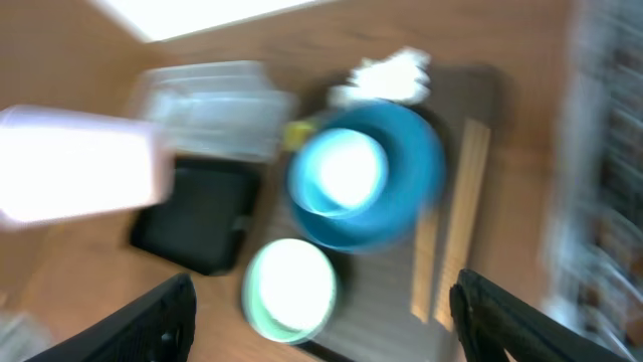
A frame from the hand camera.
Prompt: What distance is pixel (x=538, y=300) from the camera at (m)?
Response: 0.310

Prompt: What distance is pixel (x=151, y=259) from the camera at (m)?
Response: 0.609

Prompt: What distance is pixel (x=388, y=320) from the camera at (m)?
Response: 0.367

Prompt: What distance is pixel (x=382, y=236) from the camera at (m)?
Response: 0.381

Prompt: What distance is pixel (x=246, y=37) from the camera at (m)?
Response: 0.736

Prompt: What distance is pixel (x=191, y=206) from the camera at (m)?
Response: 0.608

